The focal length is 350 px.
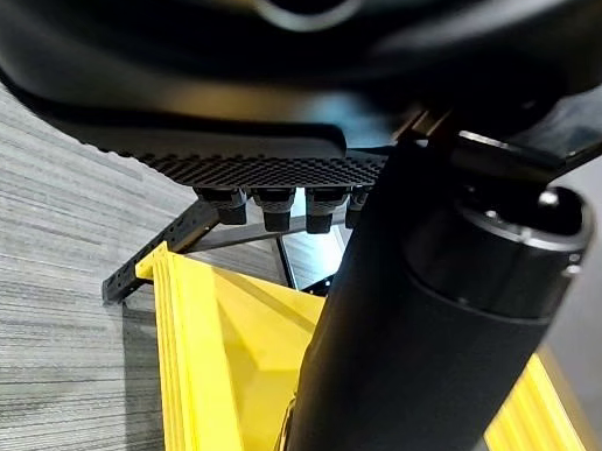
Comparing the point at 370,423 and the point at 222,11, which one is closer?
the point at 222,11

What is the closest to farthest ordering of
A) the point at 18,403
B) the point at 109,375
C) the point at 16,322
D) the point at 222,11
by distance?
the point at 222,11 < the point at 18,403 < the point at 16,322 < the point at 109,375

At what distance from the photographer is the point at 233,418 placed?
0.495 m

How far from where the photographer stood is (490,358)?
6.6 cm

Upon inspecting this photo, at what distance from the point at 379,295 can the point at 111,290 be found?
69.0 cm

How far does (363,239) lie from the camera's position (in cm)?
7.4

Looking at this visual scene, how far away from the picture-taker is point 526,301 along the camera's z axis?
0.061 m

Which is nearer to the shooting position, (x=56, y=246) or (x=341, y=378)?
(x=341, y=378)

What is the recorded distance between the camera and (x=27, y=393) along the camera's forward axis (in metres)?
0.496

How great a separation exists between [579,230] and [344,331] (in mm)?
47

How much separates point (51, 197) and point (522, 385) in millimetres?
795

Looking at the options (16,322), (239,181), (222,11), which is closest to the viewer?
(222,11)

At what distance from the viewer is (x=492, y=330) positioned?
63 millimetres

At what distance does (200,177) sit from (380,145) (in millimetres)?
51

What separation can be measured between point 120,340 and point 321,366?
669mm

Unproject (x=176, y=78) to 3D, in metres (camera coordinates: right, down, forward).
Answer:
(-0.018, -0.020, 0.052)

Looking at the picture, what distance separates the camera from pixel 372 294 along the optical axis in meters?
0.070

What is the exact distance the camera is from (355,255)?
0.251 ft

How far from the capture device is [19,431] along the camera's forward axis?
0.466 m

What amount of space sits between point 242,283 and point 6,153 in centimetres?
49.4

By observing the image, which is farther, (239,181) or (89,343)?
(89,343)

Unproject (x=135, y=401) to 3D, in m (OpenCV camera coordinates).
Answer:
(-0.290, 0.308, 0.598)

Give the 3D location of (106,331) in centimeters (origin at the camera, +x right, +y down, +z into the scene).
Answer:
(-35.2, 19.2, 62.8)
